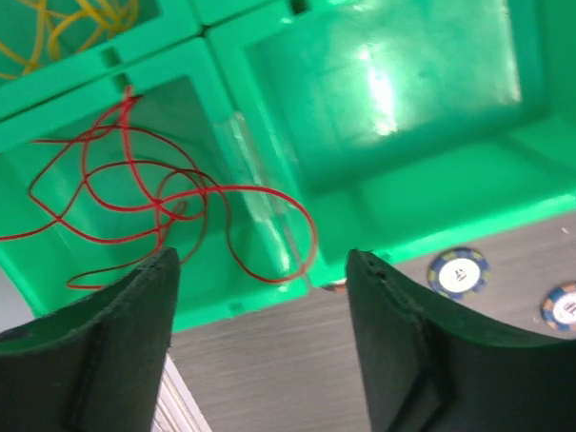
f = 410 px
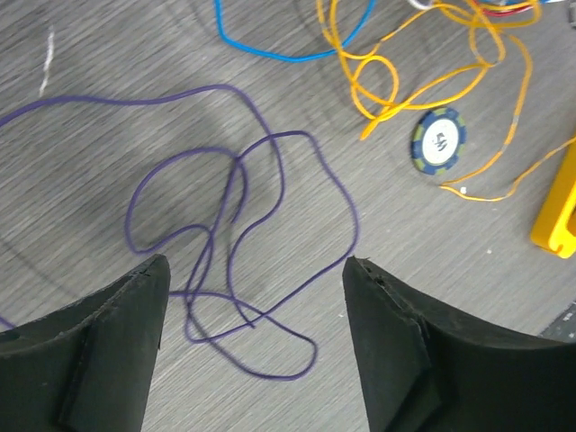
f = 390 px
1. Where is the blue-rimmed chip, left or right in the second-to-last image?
Right
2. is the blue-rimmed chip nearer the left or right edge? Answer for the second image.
Right
